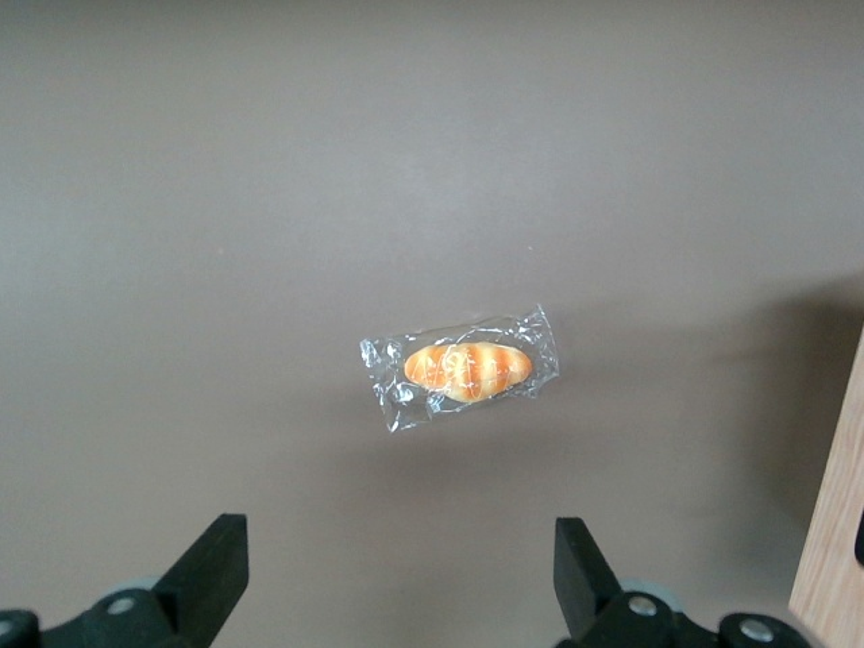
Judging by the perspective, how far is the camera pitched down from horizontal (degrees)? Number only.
83
